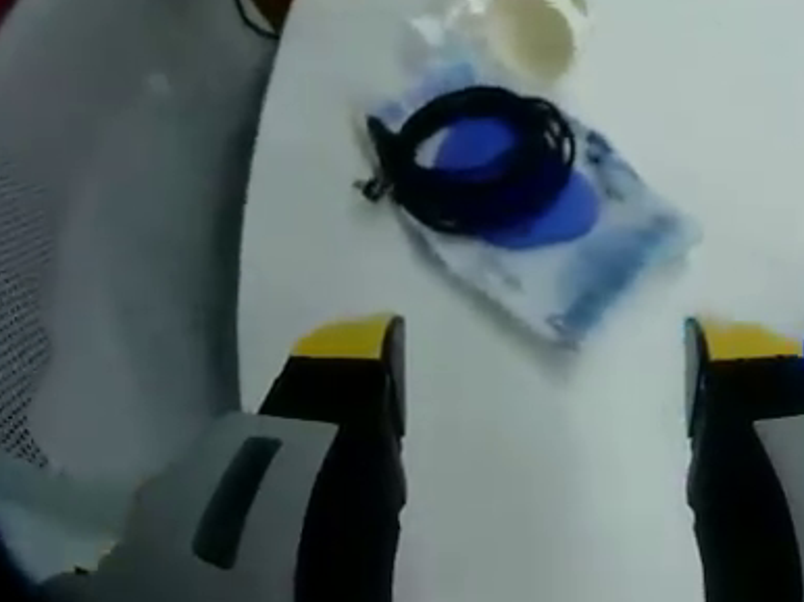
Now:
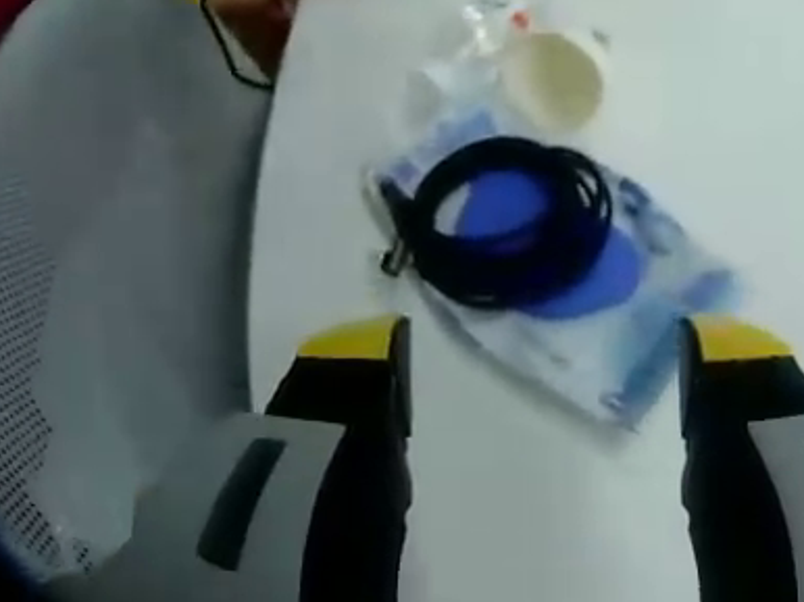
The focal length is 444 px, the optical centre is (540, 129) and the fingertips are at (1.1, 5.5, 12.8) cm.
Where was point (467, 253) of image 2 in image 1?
[442, 184]
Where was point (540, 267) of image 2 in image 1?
[504, 200]
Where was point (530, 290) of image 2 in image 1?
[494, 220]
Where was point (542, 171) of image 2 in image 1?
[516, 120]
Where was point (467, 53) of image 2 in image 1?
[457, 12]
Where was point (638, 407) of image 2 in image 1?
[580, 328]
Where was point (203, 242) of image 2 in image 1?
[206, 170]
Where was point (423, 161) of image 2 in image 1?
[410, 104]
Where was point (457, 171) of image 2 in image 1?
[438, 115]
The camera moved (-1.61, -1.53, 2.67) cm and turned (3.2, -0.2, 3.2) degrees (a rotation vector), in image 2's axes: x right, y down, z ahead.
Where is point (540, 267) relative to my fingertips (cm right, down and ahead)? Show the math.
Match in image 1: (504, 200)
Lens distortion: too large to triangulate
Depth by eye ≈ 20.4 cm
Right of the camera ≈ 0.0 cm
Down from the camera ≈ 6.6 cm
Offset = (right, down, depth) − fingertips = (0.0, 6.6, 20.4) − (1.1, 5.5, 12.8) = (-1.1, 1.1, 7.6) cm
Between the fingers? no
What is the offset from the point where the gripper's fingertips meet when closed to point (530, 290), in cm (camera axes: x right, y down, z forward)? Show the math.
Match in image 1: (494, 220)
Lens distortion: too large to triangulate
Depth by eye ≈ 19.8 cm
Right of the camera ≈ -0.5 cm
Down from the camera ≈ 7.6 cm
Offset = (right, down, depth) − fingertips = (-0.5, 7.6, 19.8) − (1.1, 5.5, 12.8) = (-1.6, 2.1, 7.0) cm
Between the fingers? no
